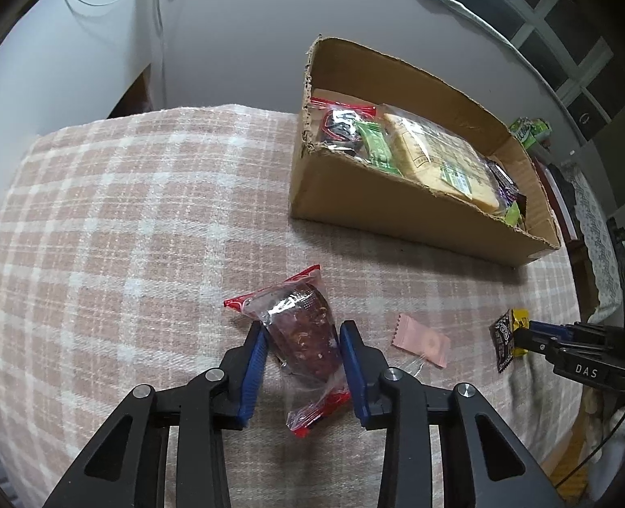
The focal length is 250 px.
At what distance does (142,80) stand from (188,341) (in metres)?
0.679

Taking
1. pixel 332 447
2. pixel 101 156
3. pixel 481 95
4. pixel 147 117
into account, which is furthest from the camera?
pixel 481 95

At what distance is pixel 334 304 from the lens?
0.143 m

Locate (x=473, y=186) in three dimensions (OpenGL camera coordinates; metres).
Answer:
(0.128, 0.055, -0.163)

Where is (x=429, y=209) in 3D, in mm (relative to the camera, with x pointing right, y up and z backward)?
(64, 25, -124)

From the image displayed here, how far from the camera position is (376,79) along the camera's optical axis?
0.653 ft

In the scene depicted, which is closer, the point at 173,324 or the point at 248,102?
the point at 173,324

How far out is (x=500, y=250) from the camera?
0.540 feet

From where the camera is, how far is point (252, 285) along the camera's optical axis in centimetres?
13.5

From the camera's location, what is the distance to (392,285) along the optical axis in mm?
158

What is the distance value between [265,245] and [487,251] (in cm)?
17.5

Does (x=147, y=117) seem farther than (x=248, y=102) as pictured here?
No

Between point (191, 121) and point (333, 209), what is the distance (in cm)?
13.9

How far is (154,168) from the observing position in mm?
145

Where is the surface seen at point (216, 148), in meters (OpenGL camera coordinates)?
(-0.070, 0.078, -0.162)

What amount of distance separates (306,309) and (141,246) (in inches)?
4.16

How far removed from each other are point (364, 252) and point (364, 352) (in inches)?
3.19

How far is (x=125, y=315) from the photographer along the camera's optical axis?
0.358 feet

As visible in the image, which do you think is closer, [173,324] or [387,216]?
[173,324]

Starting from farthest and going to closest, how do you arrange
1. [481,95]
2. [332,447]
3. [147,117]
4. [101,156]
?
[481,95]
[147,117]
[101,156]
[332,447]

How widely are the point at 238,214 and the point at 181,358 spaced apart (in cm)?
9.1

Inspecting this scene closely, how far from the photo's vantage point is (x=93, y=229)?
0.118 metres

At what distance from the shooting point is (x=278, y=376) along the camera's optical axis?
12.0 centimetres
